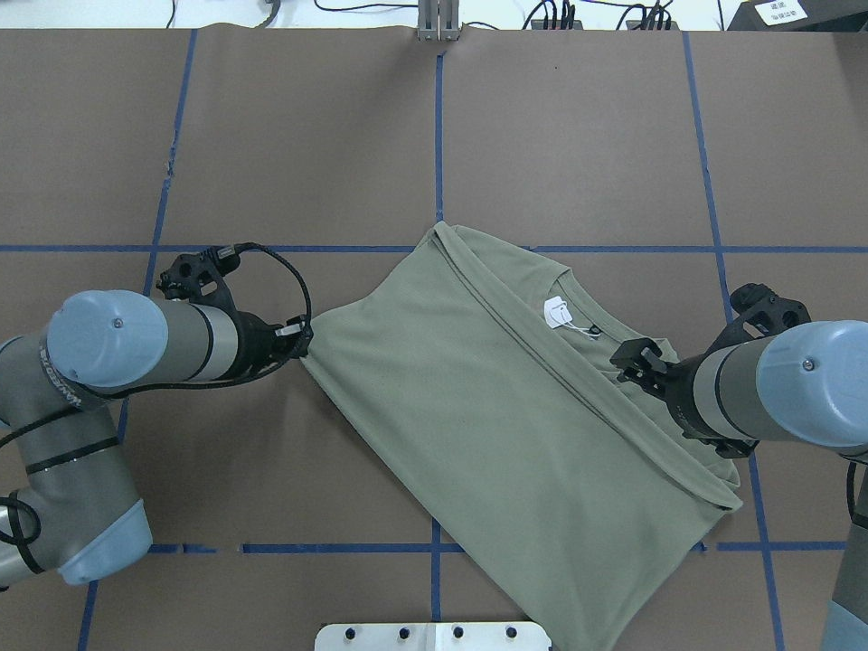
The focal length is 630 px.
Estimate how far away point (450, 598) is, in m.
0.736
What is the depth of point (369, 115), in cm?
98.0
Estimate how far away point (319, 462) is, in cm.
79.3
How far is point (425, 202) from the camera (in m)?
0.929
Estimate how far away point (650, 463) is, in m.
0.789
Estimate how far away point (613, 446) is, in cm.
79.5
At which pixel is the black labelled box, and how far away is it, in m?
(770, 15), 1.099 m
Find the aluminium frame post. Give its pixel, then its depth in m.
(438, 20), 0.991 m
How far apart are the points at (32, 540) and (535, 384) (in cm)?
55.4
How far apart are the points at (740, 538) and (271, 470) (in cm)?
58.0
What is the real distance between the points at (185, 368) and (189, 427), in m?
0.283
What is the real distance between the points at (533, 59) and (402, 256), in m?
0.412
